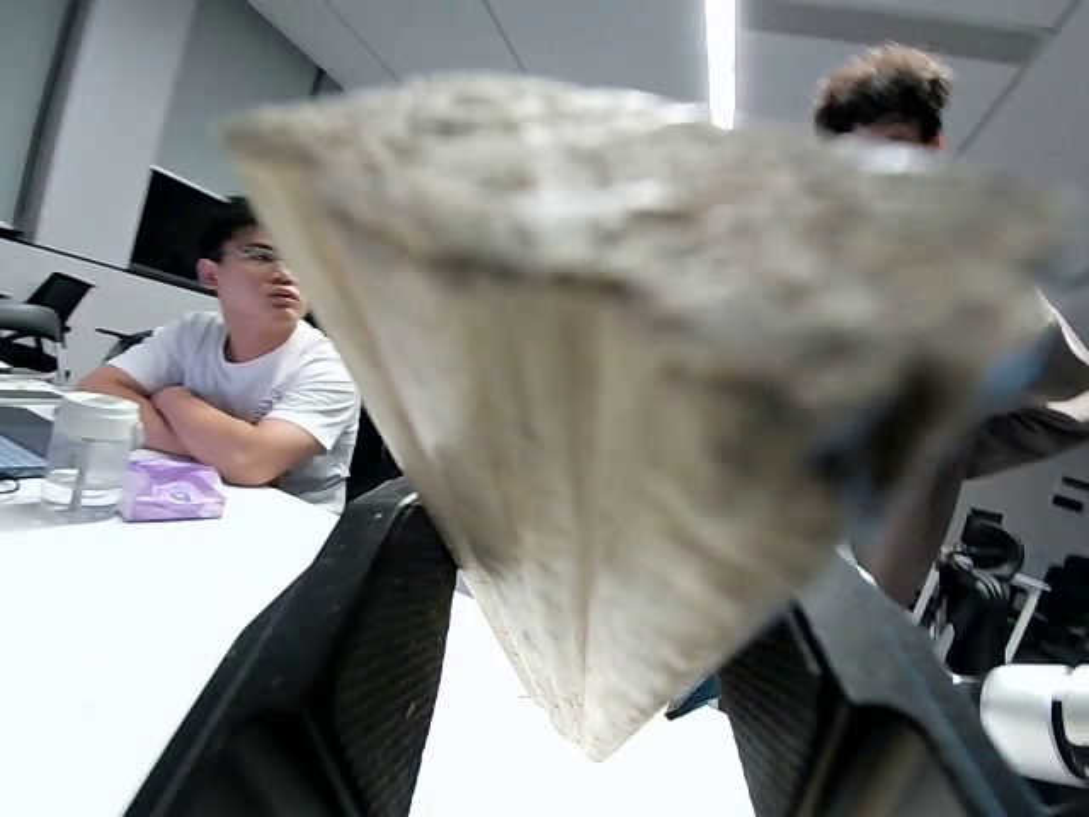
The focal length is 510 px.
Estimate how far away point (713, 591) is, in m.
0.053
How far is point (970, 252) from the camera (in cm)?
4.8
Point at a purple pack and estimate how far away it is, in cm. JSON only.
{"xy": [164, 489], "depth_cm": 73.0}
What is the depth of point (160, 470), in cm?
74.0
